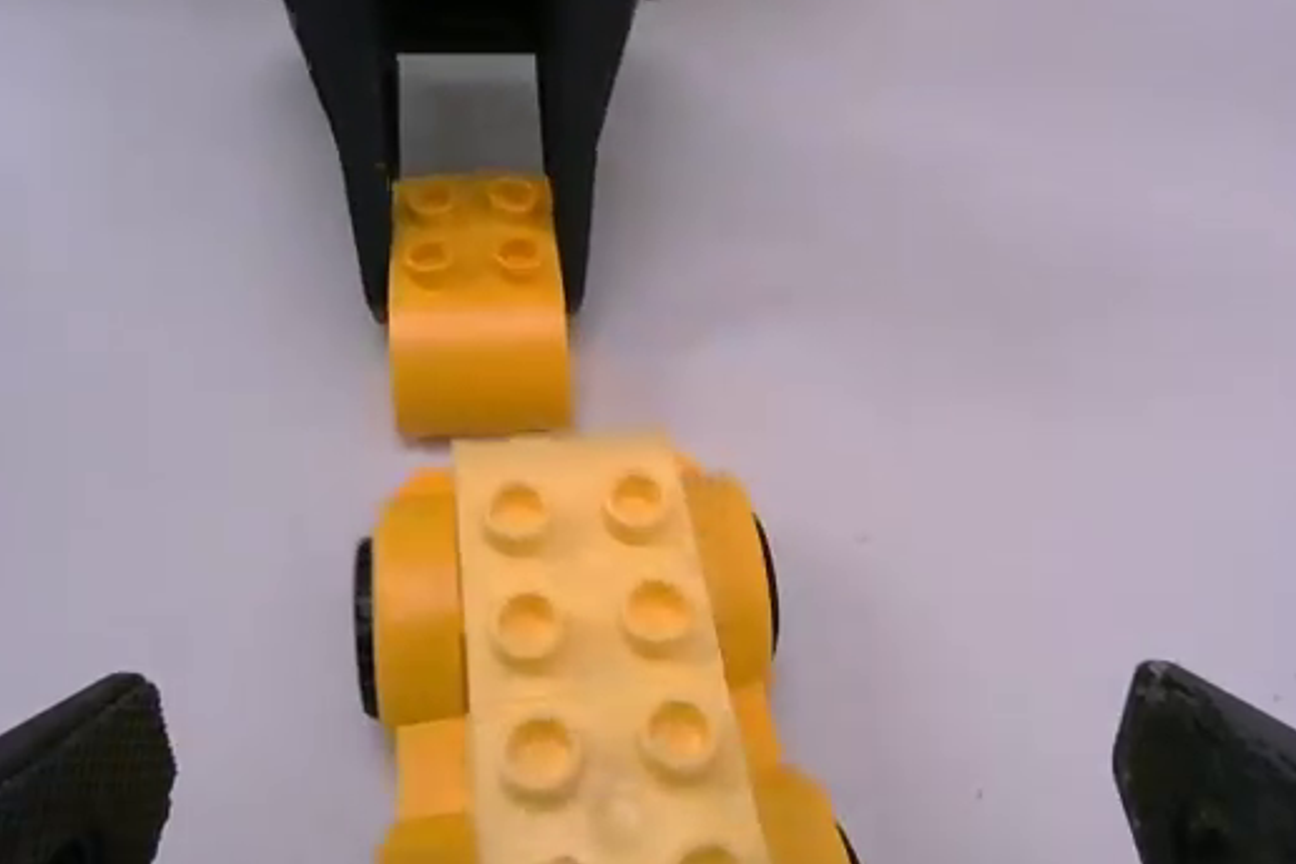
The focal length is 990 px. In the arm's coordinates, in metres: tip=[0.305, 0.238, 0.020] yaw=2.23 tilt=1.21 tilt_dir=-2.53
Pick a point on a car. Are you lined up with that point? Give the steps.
Car: pixel (609, 757)
Spot straight below the gripper: (619, 797)
Gap right in the image ~ -0.001 m
Gap up in the image ~ 0.005 m
Image right, in the arm's axes = (cos(yaw), sin(yaw)) = (cos(2.23), sin(2.23)) = (-0.612, 0.790)
Image up, in the arm's axes = (-sin(yaw), cos(yaw)) = (-0.790, -0.612)
Move = gap right * image right + gap up * image up = -0.001 * (-0.612, 0.790) + 0.005 * (-0.790, -0.612) = (-0.003, -0.004) m
Target = tip + move = (0.305, 0.238) + (-0.003, -0.004) = (0.302, 0.234) m
Length of the move = sqrt((-0.003)**2 + (-0.004)**2) = 0.005 m
Lined up (within 0.02 m)? 0.005 < 0.02, so yes
